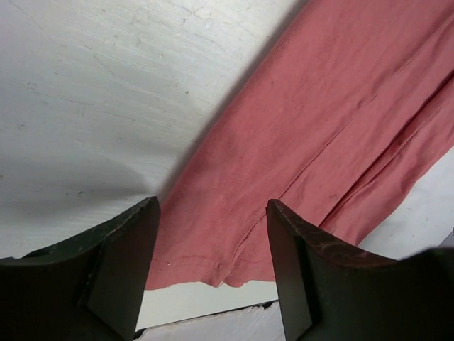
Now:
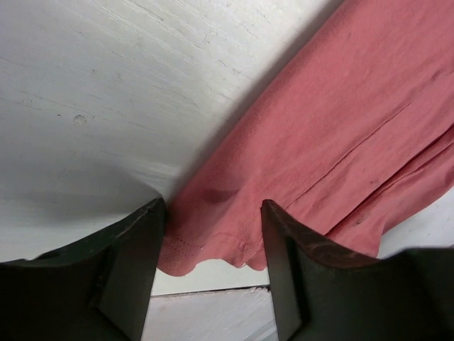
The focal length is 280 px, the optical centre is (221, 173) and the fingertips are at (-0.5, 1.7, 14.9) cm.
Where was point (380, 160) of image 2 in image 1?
[334, 176]
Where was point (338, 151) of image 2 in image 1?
[290, 173]
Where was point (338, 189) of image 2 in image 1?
[298, 206]
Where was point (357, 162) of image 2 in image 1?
[311, 180]
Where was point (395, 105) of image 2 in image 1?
[332, 130]
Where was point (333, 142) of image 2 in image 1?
[284, 166]
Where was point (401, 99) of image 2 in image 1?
[336, 125]
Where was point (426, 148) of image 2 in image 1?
[374, 162]
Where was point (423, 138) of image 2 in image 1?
[366, 154]
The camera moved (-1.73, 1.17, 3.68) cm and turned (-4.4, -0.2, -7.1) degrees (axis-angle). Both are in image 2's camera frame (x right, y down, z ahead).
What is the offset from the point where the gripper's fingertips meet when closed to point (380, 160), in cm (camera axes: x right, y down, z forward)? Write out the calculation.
Same point in image 1: (334, 176)
Lens distortion: small
Without the rotation = (334, 176) rotated by (4.4, 0.2, 7.1) degrees = (335, 169)
Shift in x = 335 − 380 = -45 px
Pixels from centre = 335 − 221 = 114 px
Depth = (focal length × move right − pixels from centre × move ahead) ÷ shift = (280 × (-1.73) − 114 × 3.68) ÷ (-45) = (-484.4 − 419.52) ÷ (-45) = -903.92 ÷ (-45) = 20.1 cm
Right of the camera ≈ 11.6 cm
Down from the camera ≈ -0.9 cm
Offset = (right, down, depth) − fingertips = (11.6, -0.9, 20.1) − (-0.5, 1.7, 14.9) = (12.1, -2.6, 5.2) cm
If I closed now, would that point be between the fingertips? no
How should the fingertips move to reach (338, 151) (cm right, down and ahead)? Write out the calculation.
Same point in image 1: (290, 173)
Lens distortion: small
Without the rotation = (290, 173) rotated by (4.4, 0.2, 7.1) degrees = (292, 160)
Shift in x = 292 − 338 = -46 px
Pixels from centre = 292 − 221 = 71 px
Depth = (focal length × move right − pixels from centre × move ahead) ÷ shift = (280 × (-1.73) − 71 × 3.68) ÷ (-46) = (-484.4 − 261.28) ÷ (-46) = -745.68 ÷ (-46) = 16.2 cm
Right of the camera = (x − centre x) × depth ÷ focal length = (338 − 221) × 16.2 ÷ 280 = 6.8 cm
Down from the camera = (y − centre y) × depth ÷ focal length = (151 − 173) × 16.2 ÷ 280 = -1.3 cm
Offset = (right, down, depth) − fingertips = (6.8, -1.3, 16.2) − (-0.5, 1.7, 14.9) = (7.3, -3.0, 1.3) cm
If I closed now, would that point be between the fingertips? no
